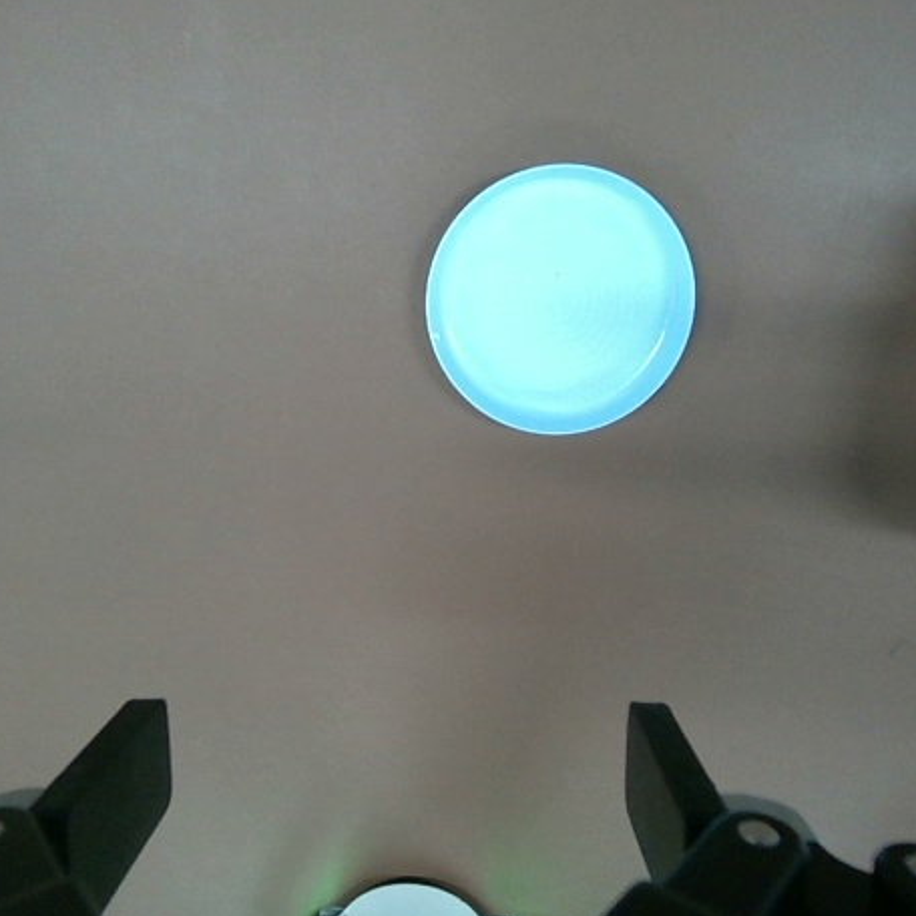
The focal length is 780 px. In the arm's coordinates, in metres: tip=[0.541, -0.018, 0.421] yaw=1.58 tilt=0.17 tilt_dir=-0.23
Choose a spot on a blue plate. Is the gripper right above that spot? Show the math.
Blue plate: pixel (559, 298)
Going straight down, the gripper lands at: (454, 392)
Offset right in the picture ≈ 0.076 m
Offset up in the picture ≈ 0.068 m
Picture right, in the arm's axes = (cos(yaw), sin(yaw)) = (cos(1.58), sin(1.58)) = (-0.009, 1.000)
Picture up, in the arm's axes = (-sin(yaw), cos(yaw)) = (-1.000, -0.009)
Move = offset right · picture right + offset up · picture up = 0.076 · (-0.009, 1.000) + 0.068 · (-1.000, -0.009) = (-0.069, 0.075) m
Target = tip + move = (0.541, -0.018) + (-0.069, 0.075) = (0.472, 0.057) m
Length of the move = √((-0.069)² + 0.075²) = 0.102 m
Lined up (within 0.02 m)? 0.102 ≥ 0.02, so no
